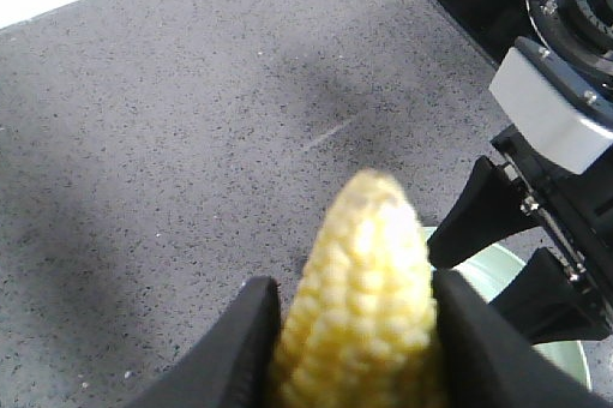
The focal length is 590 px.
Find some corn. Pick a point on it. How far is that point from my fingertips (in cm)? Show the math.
Where the fingertips would meet: pixel (354, 308), depth ≈ 12.0 cm
Corn: pixel (356, 396), depth ≈ 8.3 cm
Ahead = object depth - fingertip depth = 8.3 - 12.0 = -3.7 cm
Right of the fingertips ≈ 0.0 cm
Down from the fingertips ≈ 0.3 cm
Straight-line distance = √(ahead² + right² + down²) = √((-3.7)² + 0.0² + 0.3²) = 3.7 cm
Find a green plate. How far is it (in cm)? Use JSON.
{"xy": [492, 268], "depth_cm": 44.6}
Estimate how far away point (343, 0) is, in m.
0.571
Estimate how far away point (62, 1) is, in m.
0.476
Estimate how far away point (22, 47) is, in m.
0.450
